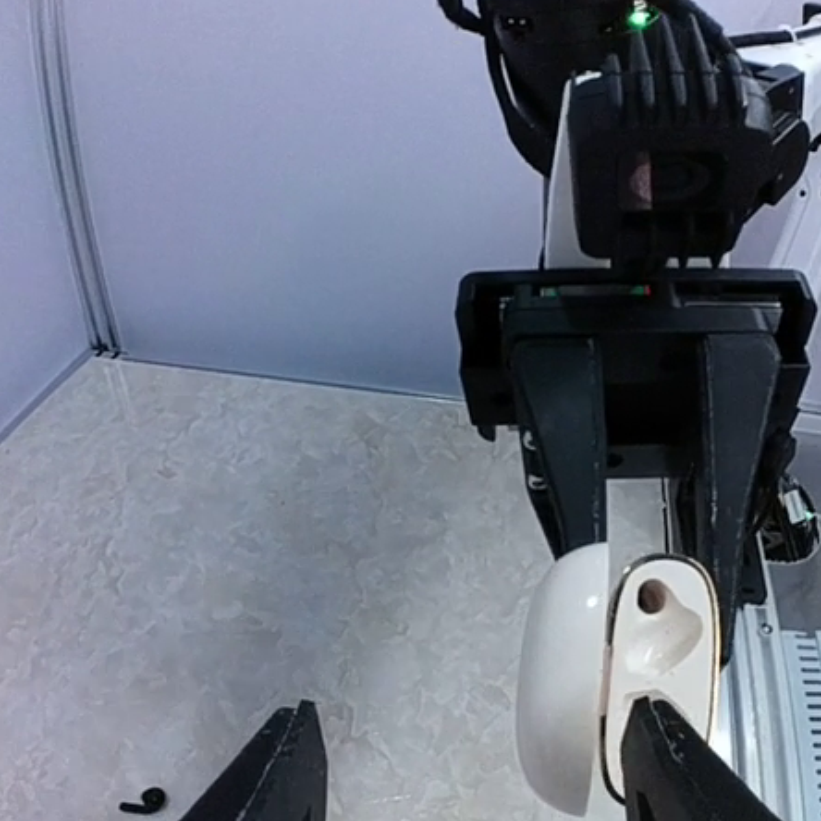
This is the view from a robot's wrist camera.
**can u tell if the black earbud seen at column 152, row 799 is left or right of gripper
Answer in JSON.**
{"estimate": "left"}

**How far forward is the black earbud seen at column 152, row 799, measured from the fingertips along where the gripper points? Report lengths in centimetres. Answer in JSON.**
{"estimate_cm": 12.5}

